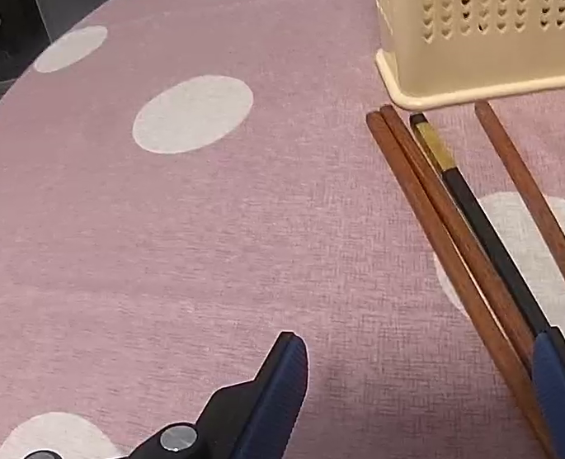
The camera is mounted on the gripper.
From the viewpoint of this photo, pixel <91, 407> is 16.6 cm away.
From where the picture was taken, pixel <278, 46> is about 30.2 cm away.
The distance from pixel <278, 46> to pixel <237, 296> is 18.1 cm.
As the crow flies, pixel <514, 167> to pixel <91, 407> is 18.8 cm.
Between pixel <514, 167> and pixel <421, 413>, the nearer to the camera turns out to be pixel <421, 413>.
